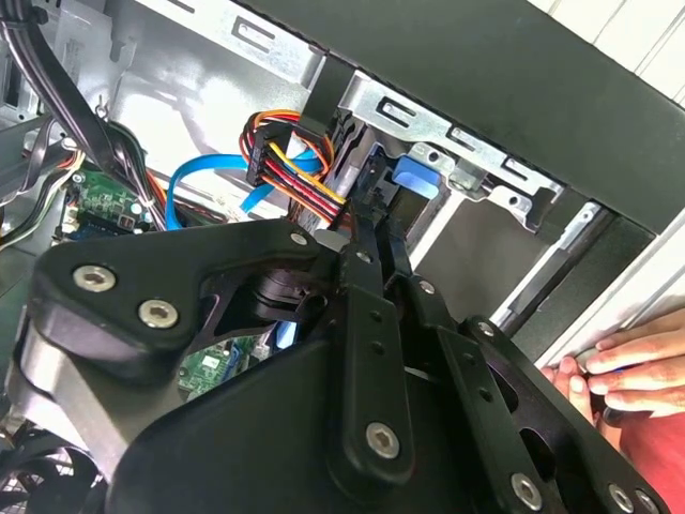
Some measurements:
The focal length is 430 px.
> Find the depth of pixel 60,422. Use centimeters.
7.6 cm.
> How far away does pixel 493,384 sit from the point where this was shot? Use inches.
3.6 in.
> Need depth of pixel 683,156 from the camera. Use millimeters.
136 mm.
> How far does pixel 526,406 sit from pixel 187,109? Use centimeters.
27.7 cm.
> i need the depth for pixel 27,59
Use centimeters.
15.4 cm.
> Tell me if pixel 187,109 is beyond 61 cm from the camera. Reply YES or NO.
NO.
